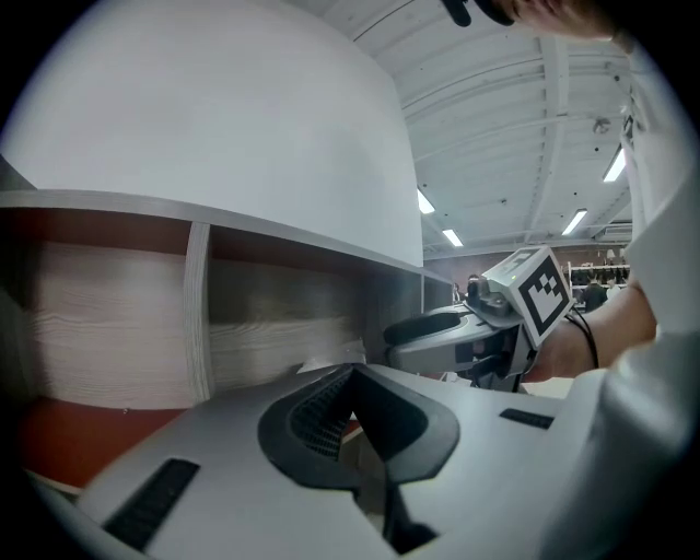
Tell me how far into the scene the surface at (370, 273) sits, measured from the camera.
12.5 in
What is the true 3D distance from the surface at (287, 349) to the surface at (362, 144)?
22.3 in
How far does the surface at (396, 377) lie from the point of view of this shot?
3.4 in
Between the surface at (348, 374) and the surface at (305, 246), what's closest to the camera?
the surface at (348, 374)
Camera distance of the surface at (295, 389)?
2.8 in
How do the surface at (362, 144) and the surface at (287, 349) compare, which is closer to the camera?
the surface at (287, 349)
